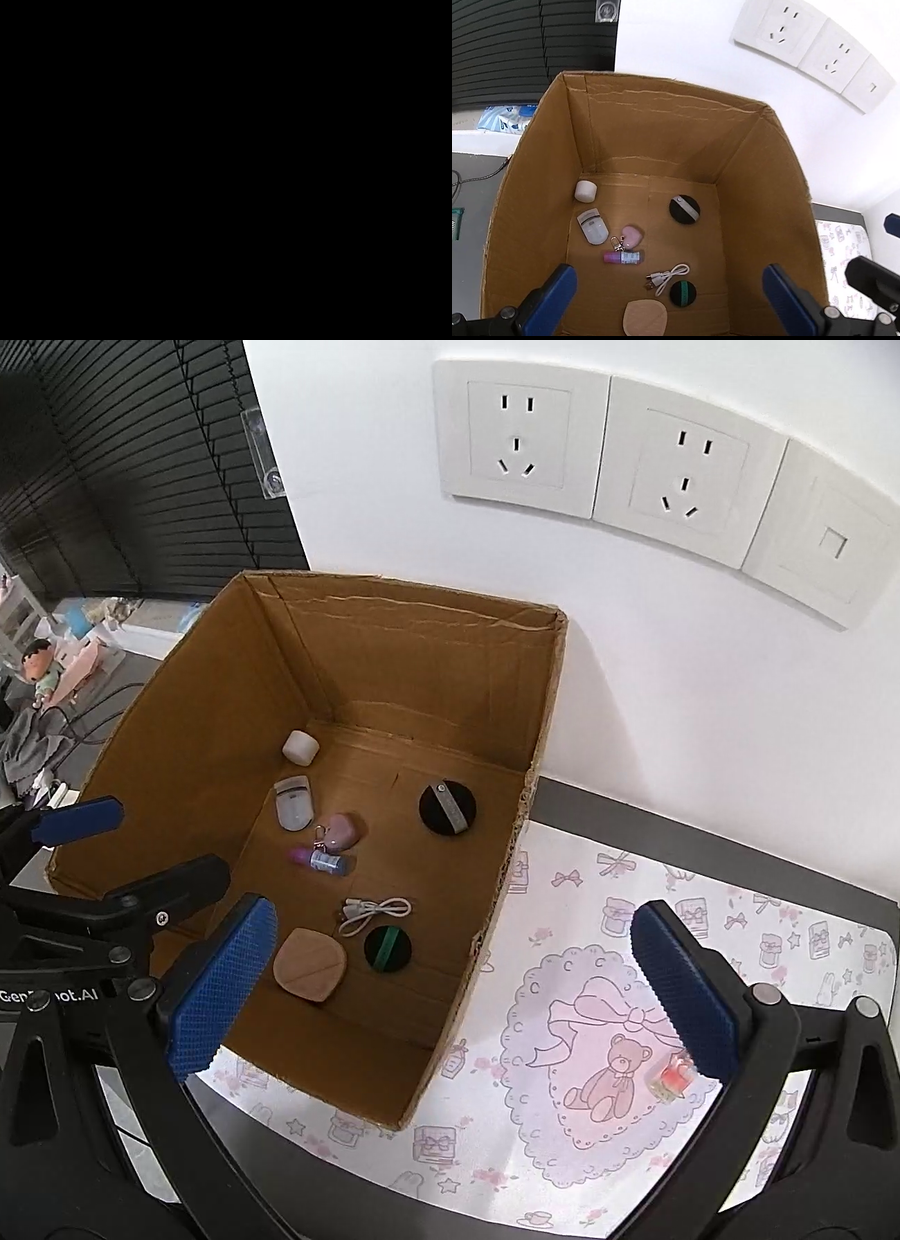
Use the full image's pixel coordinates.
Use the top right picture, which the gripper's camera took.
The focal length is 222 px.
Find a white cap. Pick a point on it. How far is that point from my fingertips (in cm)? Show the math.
Where the fingertips would meet: at (669, 258), depth ≈ 13.1 cm
White cap: at (585, 191), depth ≈ 34.1 cm
Ahead = object depth - fingertip depth = 34.1 - 13.1 = 21.0 cm
Right of the fingertips ≈ -13.6 cm
Down from the fingertips ≈ -4.9 cm
Total distance = √(ahead² + right² + down²) = √(21.0² + (-13.6)² + (-4.9)²) = 25.5 cm
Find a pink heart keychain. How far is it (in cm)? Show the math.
Pixel: (633, 237)
Opposite edges: (622, 228), (638, 244)
Apparent size = √((638 - 622)² + (244 - 228)²) = 23 px
True size ≈ 3.5 cm
Depth = focal length · true size / apparent size = 222 · 3.5 / 23 = 33.8 cm
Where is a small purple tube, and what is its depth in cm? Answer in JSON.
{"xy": [624, 257], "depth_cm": 32.1}
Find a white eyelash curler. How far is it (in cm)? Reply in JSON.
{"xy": [593, 231], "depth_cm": 33.0}
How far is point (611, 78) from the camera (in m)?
0.23
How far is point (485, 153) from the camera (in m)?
0.36
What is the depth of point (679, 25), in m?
0.18
